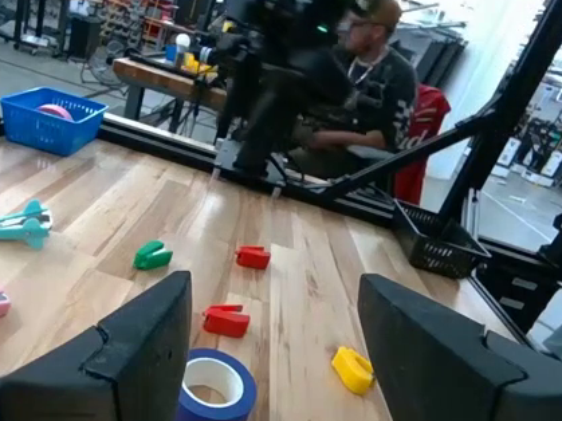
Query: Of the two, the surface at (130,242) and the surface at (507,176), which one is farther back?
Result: My answer is the surface at (507,176).
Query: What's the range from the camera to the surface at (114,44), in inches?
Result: About 143.5 inches from the camera.
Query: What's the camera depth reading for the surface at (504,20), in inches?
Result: 153.3 inches from the camera.
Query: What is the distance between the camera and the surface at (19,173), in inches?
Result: I'd say 21.2 inches.
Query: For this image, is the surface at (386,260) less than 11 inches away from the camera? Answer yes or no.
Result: no
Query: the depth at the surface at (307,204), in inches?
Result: About 32.0 inches.
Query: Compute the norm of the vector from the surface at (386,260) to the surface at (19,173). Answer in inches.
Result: About 21.2 inches.
